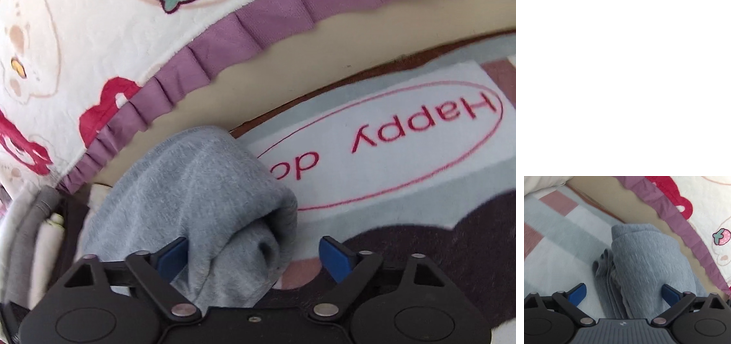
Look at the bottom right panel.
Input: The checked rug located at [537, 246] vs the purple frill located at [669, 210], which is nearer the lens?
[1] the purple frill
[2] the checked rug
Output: [2] the checked rug
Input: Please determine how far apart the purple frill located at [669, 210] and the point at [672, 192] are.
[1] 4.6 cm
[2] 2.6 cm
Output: [1] 4.6 cm
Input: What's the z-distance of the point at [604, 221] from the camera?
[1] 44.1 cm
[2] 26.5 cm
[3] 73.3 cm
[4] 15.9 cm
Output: [2] 26.5 cm
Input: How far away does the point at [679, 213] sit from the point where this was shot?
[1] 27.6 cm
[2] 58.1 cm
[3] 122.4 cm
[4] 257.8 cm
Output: [1] 27.6 cm
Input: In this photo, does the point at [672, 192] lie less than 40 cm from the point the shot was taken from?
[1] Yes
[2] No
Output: [1] Yes
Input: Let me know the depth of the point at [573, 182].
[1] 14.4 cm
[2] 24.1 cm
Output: [2] 24.1 cm
